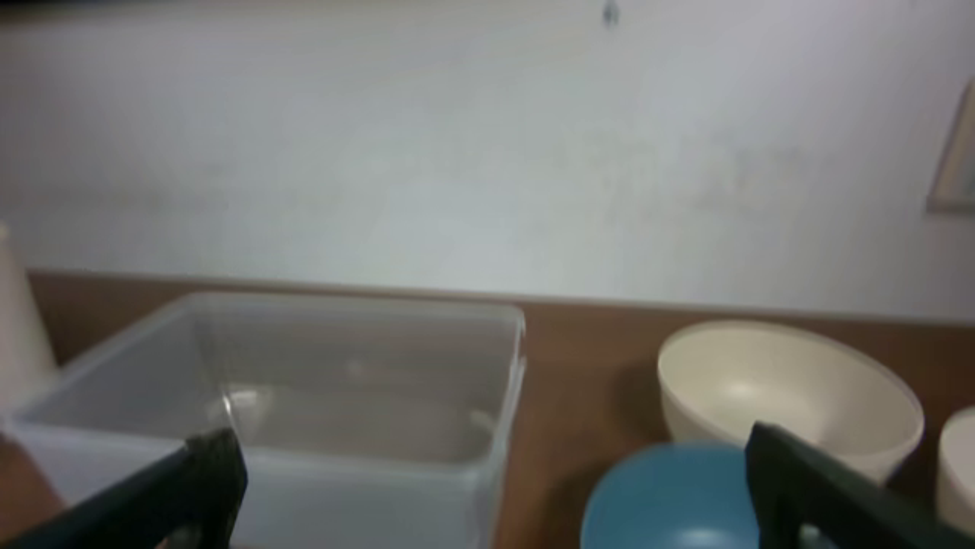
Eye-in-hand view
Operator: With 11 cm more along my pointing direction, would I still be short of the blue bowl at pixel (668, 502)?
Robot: yes
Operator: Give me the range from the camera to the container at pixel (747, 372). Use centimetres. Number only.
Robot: 44
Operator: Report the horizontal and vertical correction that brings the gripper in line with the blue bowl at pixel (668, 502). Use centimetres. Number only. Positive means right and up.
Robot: 11, -18
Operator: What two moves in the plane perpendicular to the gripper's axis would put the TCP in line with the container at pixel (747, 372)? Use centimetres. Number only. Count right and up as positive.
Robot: 23, -19
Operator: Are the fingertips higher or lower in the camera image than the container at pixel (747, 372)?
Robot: lower
